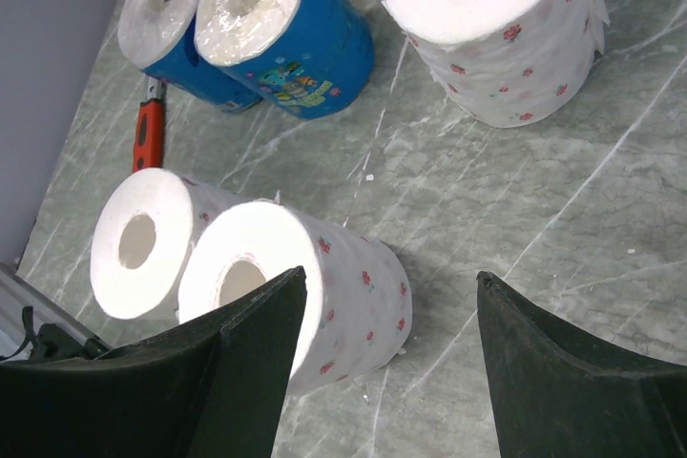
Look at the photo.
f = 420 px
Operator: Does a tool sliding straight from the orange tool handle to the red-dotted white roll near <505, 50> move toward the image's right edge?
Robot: yes
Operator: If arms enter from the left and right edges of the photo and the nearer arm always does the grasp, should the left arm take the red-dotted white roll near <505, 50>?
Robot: no
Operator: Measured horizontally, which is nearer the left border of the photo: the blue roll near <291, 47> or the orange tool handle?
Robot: the orange tool handle
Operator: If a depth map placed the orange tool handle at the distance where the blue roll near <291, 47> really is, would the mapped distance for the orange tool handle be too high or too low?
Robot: too low
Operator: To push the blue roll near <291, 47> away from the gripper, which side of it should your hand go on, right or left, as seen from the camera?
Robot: right
